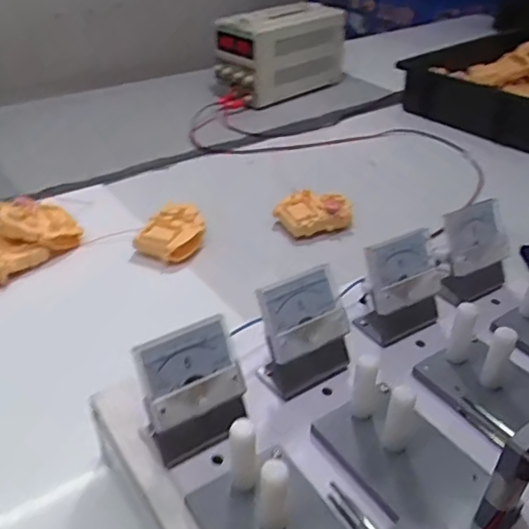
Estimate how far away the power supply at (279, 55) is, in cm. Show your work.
Endpoints: (216, 55), (344, 55)
Real size ≈ 27.9 cm
Apparent size = 344 − 216 = 128 px
Focal length ≈ 560 px
Depth = focal length × real size / apparent size = 560 × 27.9 / 128 = 122.1 cm
